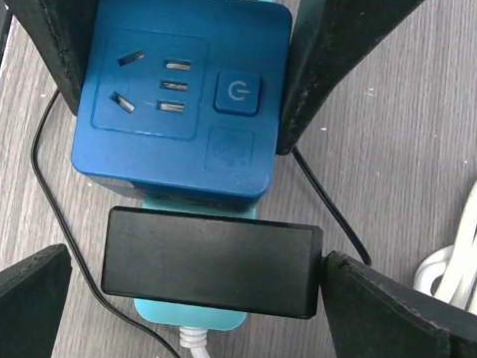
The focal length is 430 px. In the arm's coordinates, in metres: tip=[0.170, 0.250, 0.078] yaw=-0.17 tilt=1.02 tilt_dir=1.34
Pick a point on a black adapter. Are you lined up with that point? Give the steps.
Black adapter: at (196, 259)
Going straight down, the gripper lands at: (192, 260)
Offset right in the picture ≈ 0.000 m
Offset up in the picture ≈ -0.001 m
Picture right, in the arm's axes = (cos(yaw), sin(yaw)) = (cos(-0.17), sin(-0.17)) = (0.986, -0.169)
Picture up, in the arm's axes = (-sin(yaw), cos(yaw)) = (0.169, 0.986)
Move = offset right · picture right + offset up · picture up = 0.000 · (0.986, -0.169) + (-0.001) · (0.169, 0.986) = (0.000, -0.001) m
Target = tip + move = (0.170, 0.250) + (0.000, -0.001) = (0.170, 0.249) m
Distance to move = √(0.000² + (-0.001)²) = 0.001 m
Lined up (within 0.02 m)? 0.001 < 0.02, so yes
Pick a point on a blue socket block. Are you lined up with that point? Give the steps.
Blue socket block: at (179, 115)
Going straight down, the gripper lands at: (192, 260)
Offset right in the picture ≈ -0.006 m
Offset up in the picture ≈ 0.040 m
Picture right, in the arm's axes = (cos(yaw), sin(yaw)) = (cos(-0.17), sin(-0.17)) = (0.986, -0.169)
Picture up, in the arm's axes = (-sin(yaw), cos(yaw)) = (0.169, 0.986)
Move = offset right · picture right + offset up · picture up = -0.006 · (0.986, -0.169) + 0.040 · (0.169, 0.986) = (0.001, 0.040) m
Target = tip + move = (0.170, 0.250) + (0.001, 0.040) = (0.171, 0.290) m
Distance to move = √(0.001² + 0.040²) = 0.040 m
Lined up (within 0.02 m)? 0.040 ≥ 0.02, so no
